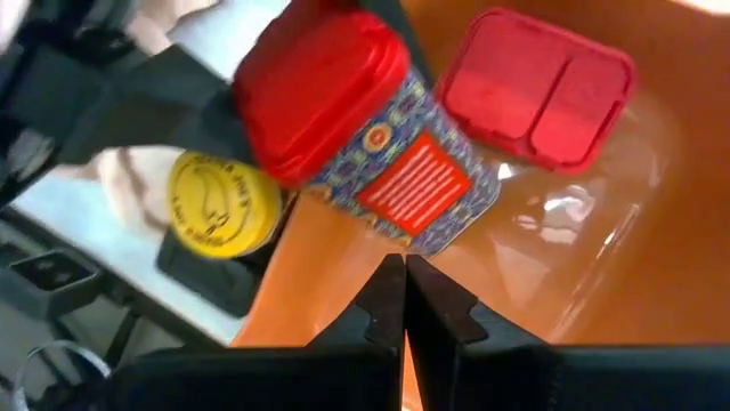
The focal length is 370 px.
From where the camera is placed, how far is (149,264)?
303 millimetres

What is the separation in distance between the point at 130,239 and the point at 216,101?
245 mm

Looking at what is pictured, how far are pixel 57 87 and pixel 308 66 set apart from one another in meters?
0.070

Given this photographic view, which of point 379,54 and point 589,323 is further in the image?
point 589,323

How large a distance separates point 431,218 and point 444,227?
0.010 metres

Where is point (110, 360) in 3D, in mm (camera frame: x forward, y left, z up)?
(1332, 945, -556)

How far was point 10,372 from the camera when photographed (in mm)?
1384

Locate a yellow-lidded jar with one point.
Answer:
(222, 206)

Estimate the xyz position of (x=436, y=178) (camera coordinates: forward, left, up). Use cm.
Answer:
(11.9, -2.1, 0.9)

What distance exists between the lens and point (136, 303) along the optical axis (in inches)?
12.29

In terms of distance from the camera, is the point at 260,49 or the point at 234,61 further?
the point at 234,61

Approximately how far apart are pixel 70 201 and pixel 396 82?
346 mm

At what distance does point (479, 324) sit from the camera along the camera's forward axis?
65mm

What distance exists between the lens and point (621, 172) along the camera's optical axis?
0.210m

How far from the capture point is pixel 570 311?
0.744 feet

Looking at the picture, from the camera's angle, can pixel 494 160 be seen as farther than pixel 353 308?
Yes

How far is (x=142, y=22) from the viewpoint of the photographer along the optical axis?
0.249m

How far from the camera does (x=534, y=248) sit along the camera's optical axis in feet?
0.746
